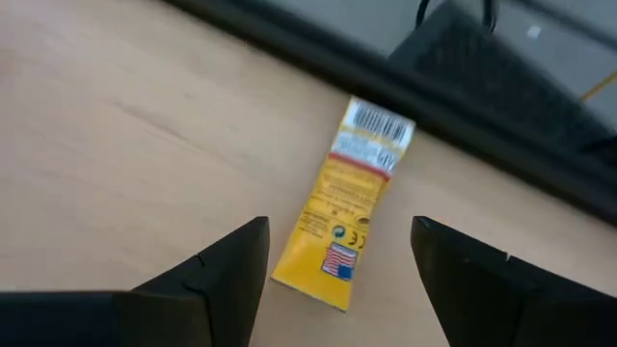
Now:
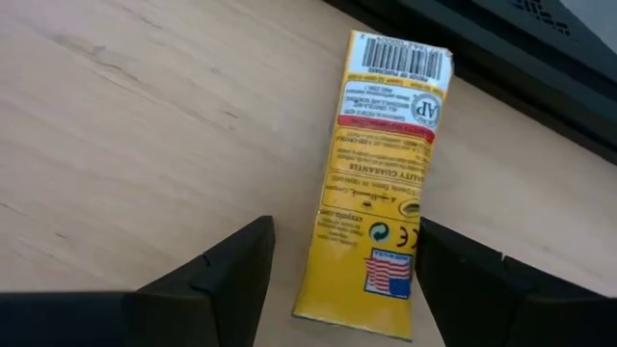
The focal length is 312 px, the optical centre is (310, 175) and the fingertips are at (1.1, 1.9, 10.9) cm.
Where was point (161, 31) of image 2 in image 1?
[203, 102]
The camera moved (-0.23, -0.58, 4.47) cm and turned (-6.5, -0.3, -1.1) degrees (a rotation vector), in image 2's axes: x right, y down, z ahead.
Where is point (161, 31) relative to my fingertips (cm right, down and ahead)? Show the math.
Same point in image 1: (203, 102)
Lens distortion: small
Corrected for the turn = (203, 102) rotated by (6.5, 0.3, 1.1) degrees = (203, 62)
Parallax in x = 203 − 161 = 42 px
Pixels from centre = 203 − 310 = -107 px
Depth = (focal length × move right − pixels from centre × move ahead) ÷ parallax = (312 × (-0.23) − (-107) × 4.47) ÷ 42 = (-71.76 − (-478.29)) ÷ 42 = 406.53 ÷ 42 = 9.7 cm
Right of the camera = (x − centre x) × depth ÷ focal length = (161 − 310) × 9.7 ÷ 312 = -4.6 cm
Down from the camera = (y − centre y) × depth ÷ focal length = (31 − 175) × 9.7 ÷ 312 = -4.5 cm
Offset = (right, down, depth) − fingertips = (-4.6, -4.5, 9.7) − (1.1, 1.9, 10.9) = (-5.7, -6.4, -1.2) cm
Would closing now pinch that exact spot? no
